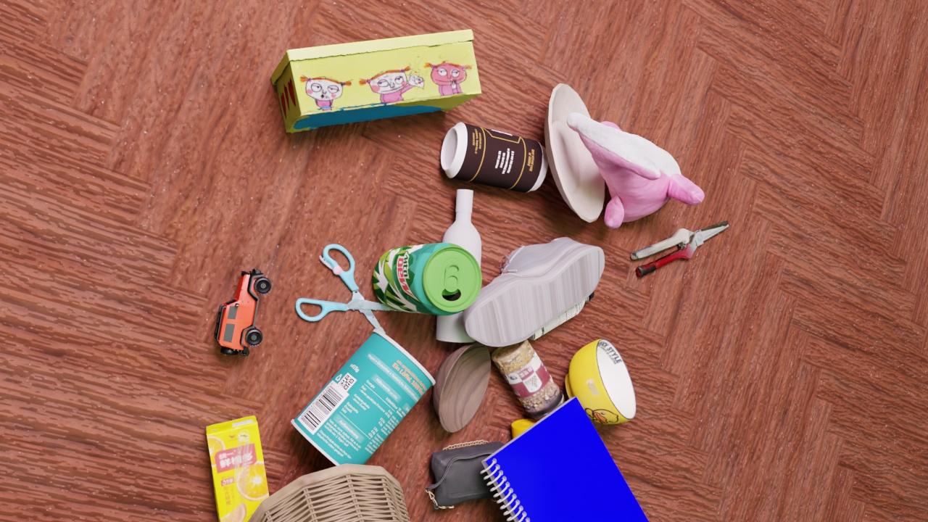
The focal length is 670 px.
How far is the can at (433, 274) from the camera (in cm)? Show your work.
Opposite edges: (371, 279), (481, 279)
Actual span ≈ 13.1 cm
Span in pixels = 481 - 371 = 110 px
Distance = focal length * actual span / span in pixels = 670 * 13.1 / 110 = 79.8 cm
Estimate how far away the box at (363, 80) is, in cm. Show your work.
Opposite edges: (276, 94), (477, 63)
Actual span ≈ 23.9 cm
Span in pixels = sqrt((477 - 276)^2 + (94 - 63)^2) = 203 px
Distance = focal length * actual span / span in pixels = 670 * 23.9 / 203 = 78.9 cm
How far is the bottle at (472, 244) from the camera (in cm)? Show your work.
Opposite edges: (466, 189), (455, 342)
Actual span ≈ 20.1 cm
Span in pixels = sqrt((466 - 455)^2 + (342 - 189)^2) = 153 px
Distance = focal length * actual span / span in pixels = 670 * 20.1 / 153 = 88.0 cm
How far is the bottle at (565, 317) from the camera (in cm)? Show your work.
Opposite edges: (529, 339), (593, 297)
Actual span ≈ 10.8 cm
Span in pixels = sqrt((593 - 529)^2 + (339 - 297)^2) = 77 px
Distance = focal length * actual span / span in pixels = 670 * 10.8 / 77 = 94.0 cm
